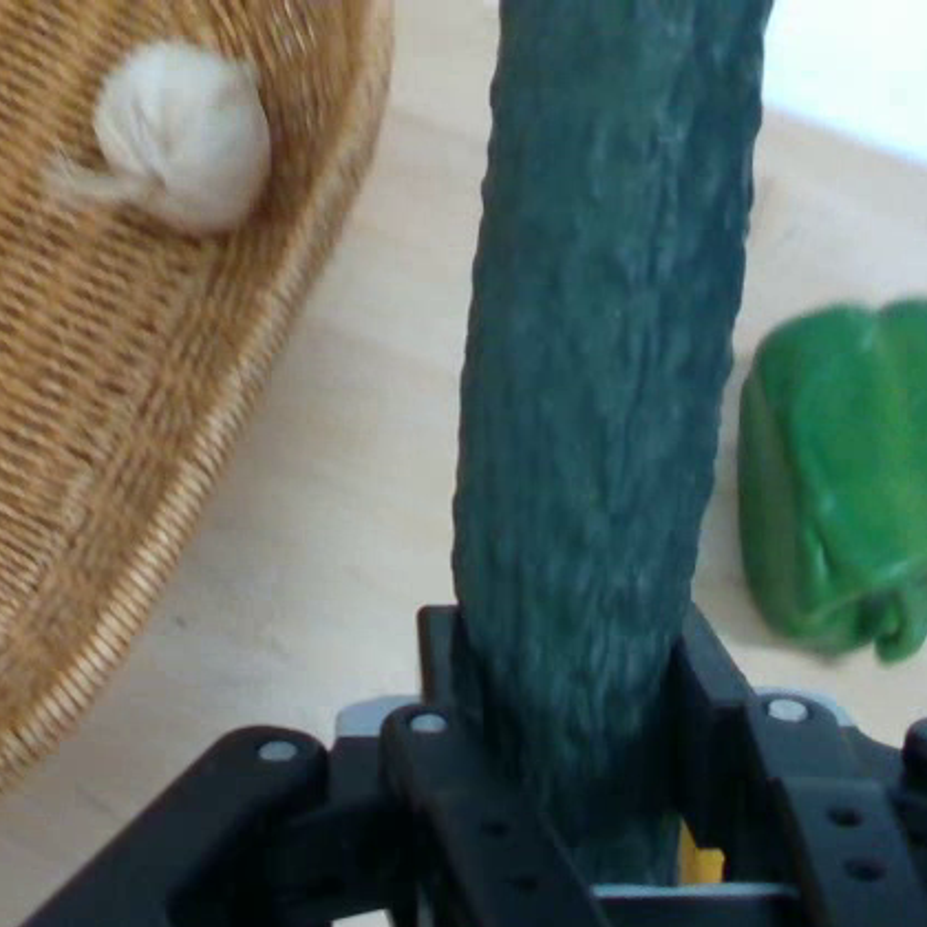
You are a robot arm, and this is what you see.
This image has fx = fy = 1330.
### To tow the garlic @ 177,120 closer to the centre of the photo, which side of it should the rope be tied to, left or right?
right

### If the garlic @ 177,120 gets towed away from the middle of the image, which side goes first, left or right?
left

